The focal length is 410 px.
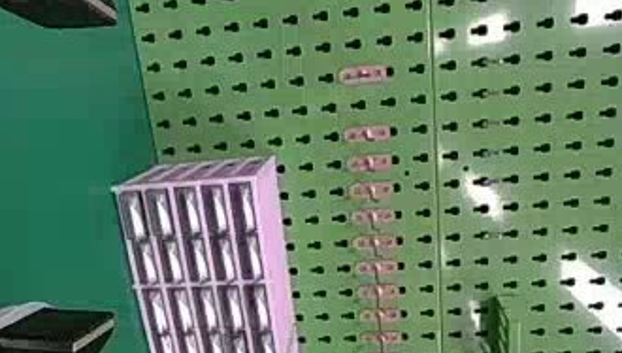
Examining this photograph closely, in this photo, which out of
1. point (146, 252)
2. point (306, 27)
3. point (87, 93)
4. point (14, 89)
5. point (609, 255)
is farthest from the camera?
point (609, 255)

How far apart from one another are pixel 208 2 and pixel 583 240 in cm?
76.1

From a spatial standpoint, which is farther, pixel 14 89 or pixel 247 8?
pixel 247 8

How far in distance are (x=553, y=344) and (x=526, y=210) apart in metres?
0.274

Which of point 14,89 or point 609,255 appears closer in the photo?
point 14,89

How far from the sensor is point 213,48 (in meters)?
0.684

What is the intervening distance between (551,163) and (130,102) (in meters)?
0.711

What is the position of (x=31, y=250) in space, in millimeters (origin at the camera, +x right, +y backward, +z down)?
(-312, -448, 82)

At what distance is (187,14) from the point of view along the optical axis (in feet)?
2.210

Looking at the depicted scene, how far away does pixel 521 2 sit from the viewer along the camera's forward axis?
624 millimetres

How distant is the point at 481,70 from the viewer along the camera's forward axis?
0.655 m

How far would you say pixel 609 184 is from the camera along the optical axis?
684 millimetres

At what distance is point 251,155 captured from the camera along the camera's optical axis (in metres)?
0.729

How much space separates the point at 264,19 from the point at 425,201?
0.416 m

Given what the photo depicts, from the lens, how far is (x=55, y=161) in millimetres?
493

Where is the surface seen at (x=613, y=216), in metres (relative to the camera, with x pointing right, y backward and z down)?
(0.516, -0.697, 0.067)

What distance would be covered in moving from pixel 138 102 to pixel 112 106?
0.263 ft

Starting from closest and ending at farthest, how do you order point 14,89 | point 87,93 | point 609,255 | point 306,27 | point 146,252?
point 14,89 < point 87,93 < point 146,252 < point 306,27 < point 609,255

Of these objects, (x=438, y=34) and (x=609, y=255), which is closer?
(x=438, y=34)

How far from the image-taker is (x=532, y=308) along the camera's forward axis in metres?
0.760

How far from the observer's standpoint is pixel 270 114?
0.724 meters

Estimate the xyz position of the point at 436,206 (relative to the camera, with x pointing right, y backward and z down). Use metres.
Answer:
(0.220, -0.720, 0.053)

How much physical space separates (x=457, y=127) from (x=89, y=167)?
57.0 centimetres
